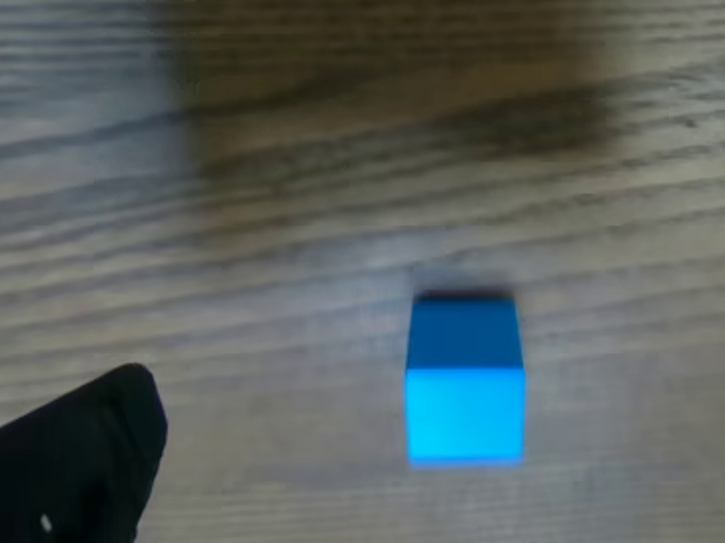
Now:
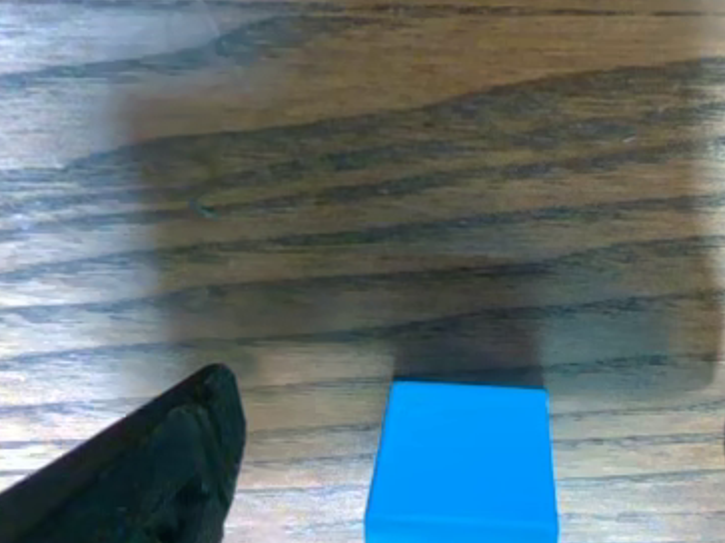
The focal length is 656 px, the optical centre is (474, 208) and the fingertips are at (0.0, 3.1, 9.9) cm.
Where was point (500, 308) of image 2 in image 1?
[481, 244]
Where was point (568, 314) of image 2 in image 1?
[526, 246]
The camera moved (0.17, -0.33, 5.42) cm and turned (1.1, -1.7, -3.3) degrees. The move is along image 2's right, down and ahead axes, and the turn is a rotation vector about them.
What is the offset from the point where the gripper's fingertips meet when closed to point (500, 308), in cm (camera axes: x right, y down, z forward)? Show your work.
Match in image 1: (481, 244)
Lens distortion: small
With the camera's turn undone = (481, 244) rotated by (-1.1, 1.7, 3.3) degrees = (498, 258)
Shift in y = 258 - 308 = -50 px
Pixels from centre = 258 - 208 = 50 px
Depth = (focal length * move down - pixels from centre * move ahead) / shift = (656 * (-0.33) - 50 * 5.42) / (-50) = (-216.48 - 271) / (-50) = -487.48 / (-50) = 9.7 cm
Right of the camera = (x - centre x) * depth / focal length = (500 - 474) * 9.7 / 656 = 0.4 cm
Down from the camera = (y - centre y) * depth / focal length = (308 - 208) * 9.7 / 656 = 1.5 cm
From the fingertips = (right, down, depth) - fingertips = (0.4, 1.5, 9.7) - (0.0, 3.1, 9.9) = (0.4, -1.6, -0.2) cm
If I closed now, would that point be between the fingertips? maybe
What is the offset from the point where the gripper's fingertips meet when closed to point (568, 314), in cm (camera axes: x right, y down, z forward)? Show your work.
Match in image 1: (526, 246)
Lens distortion: small
With the camera's turn undone = (526, 246) rotated by (-1.1, 1.7, 3.3) degrees = (543, 262)
Shift in y = 262 - 314 = -52 px
Pixels from centre = 262 - 208 = 54 px
Depth = (focal length * move down - pixels from centre * move ahead) / shift = (656 * (-0.33) - 54 * 5.42) / (-52) = (-216.48 - 292.68) / (-52) = -509.16 / (-52) = 9.8 cm
Right of the camera = (x - centre x) * depth / focal length = (568 - 474) * 9.8 / 656 = 1.4 cm
Down from the camera = (y - centre y) * depth / focal length = (314 - 208) * 9.8 / 656 = 1.6 cm
From the fingertips = (right, down, depth) - fingertips = (1.4, 1.6, 9.8) - (0.0, 3.1, 9.9) = (1.4, -1.5, -0.1) cm
If I closed now, would that point be between the fingertips? maybe
